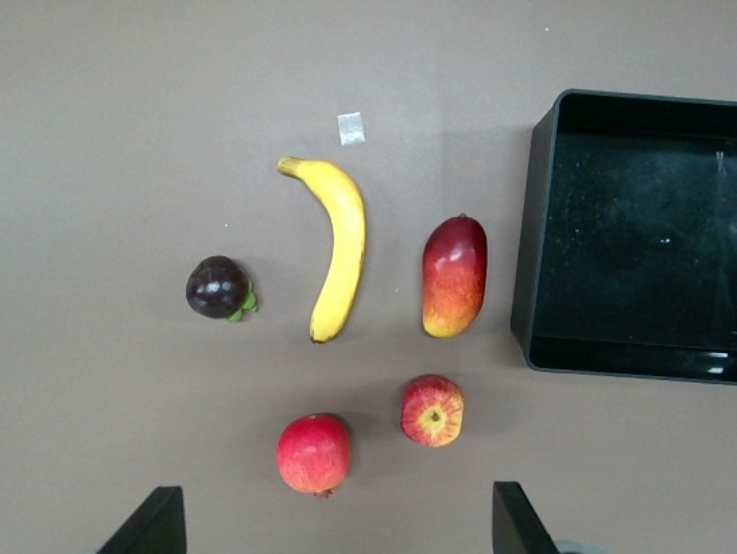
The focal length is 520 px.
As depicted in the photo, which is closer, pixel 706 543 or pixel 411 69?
pixel 411 69

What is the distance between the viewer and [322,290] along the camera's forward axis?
0.53m

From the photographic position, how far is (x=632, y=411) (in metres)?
0.56

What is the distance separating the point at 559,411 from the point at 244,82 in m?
0.48

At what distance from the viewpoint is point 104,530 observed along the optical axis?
598mm

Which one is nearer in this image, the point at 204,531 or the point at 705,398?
the point at 705,398

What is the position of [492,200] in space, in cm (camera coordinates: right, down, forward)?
(12.8, -7.9, 53.9)

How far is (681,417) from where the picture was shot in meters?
0.56

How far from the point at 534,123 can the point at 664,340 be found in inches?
10.60

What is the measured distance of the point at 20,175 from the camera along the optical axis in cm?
54.9

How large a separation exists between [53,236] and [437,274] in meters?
0.41

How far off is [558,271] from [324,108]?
294mm

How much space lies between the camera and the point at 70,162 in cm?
54.6

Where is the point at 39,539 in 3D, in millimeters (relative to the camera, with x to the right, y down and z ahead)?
(-387, 310, 602)

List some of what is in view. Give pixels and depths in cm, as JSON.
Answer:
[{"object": "banana", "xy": [340, 245], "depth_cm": 51.4}, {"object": "apple", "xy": [434, 411], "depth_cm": 50.7}, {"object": "small white scrap", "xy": [353, 130], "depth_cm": 53.4}, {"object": "pomegranate", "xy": [313, 452], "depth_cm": 51.1}, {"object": "mango", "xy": [454, 274], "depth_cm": 49.3}]

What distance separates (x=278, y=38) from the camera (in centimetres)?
52.5

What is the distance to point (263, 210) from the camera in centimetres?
54.7
